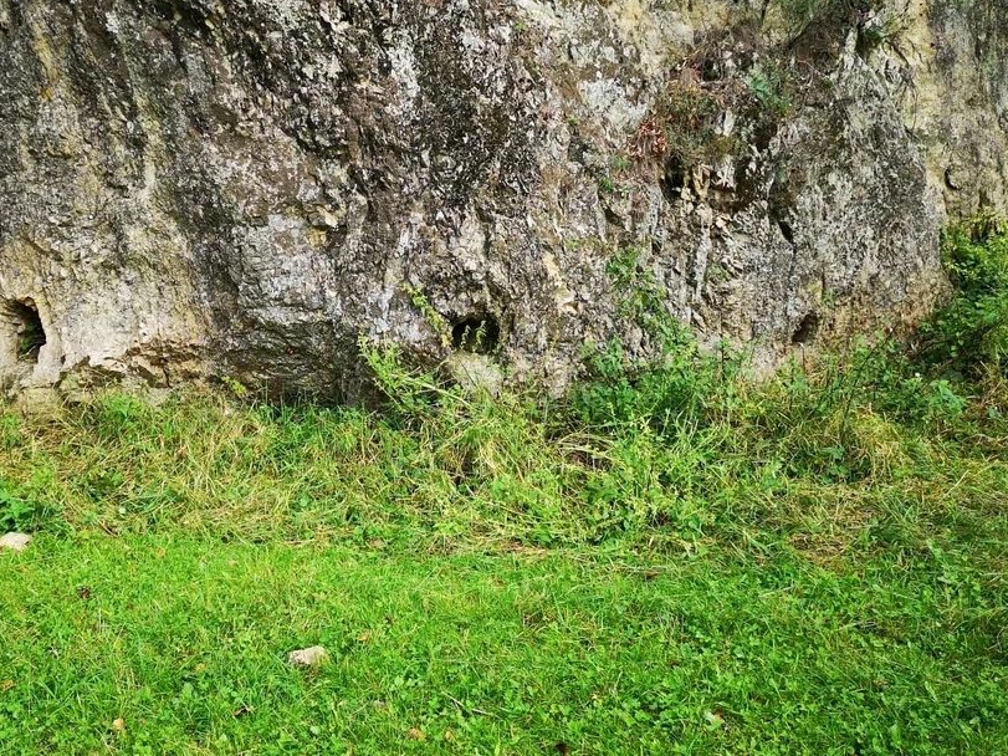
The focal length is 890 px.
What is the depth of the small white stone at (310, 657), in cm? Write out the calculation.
Opposite edges: (287, 662), (329, 653)
Actual size ≈ 18.4 cm
Size in pixels = √((329 - 287)² + (662 - 653)²) = 43 px
Distance from the camera = focal length · actual size / size in pixels = 890 · 18.4 / 43 = 380.8 cm
